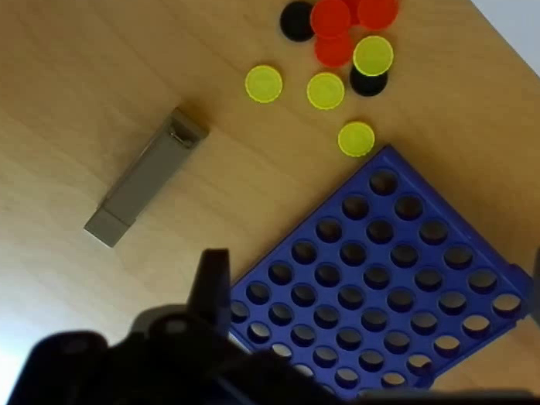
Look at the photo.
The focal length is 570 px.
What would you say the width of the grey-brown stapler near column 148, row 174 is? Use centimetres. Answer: 3.6
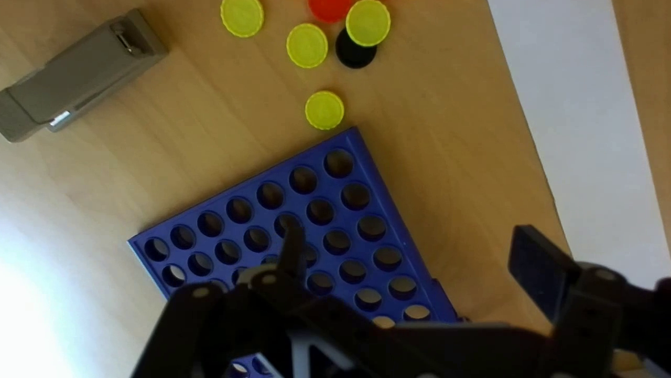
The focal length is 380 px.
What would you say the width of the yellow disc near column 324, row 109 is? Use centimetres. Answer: 3.3
